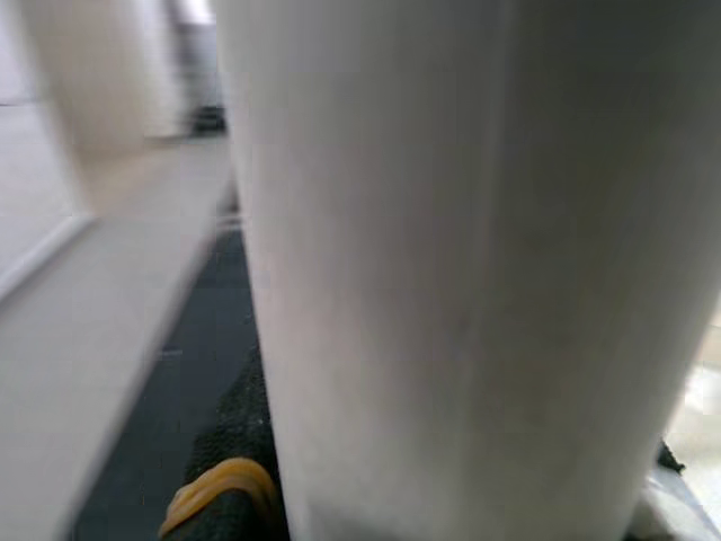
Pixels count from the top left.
Give me the range from the camera to the leg at 451,271.
(A) 5cm
(B) 3cm
(C) 12cm
(D) 8cm
-> (A)
What is the depth value of pixel 584,220?
(A) 8cm
(B) 5cm
(C) 2cm
(D) 3cm
-> (B)
Along the viewing direction, how far away is pixel 201,496?
(A) 2cm
(B) 1cm
(C) 6cm
(D) 3cm
-> (C)
What's the distance from my viewpoint to pixel 561,363?
(A) 11cm
(B) 5cm
(C) 50cm
(D) 23cm
-> (B)
What is the depth value of pixel 299,143?
(A) 9cm
(B) 5cm
(C) 15cm
-> (B)
Pixel 526,461 closer than 4.1cm to the lens?
(A) Yes
(B) No
-> (B)
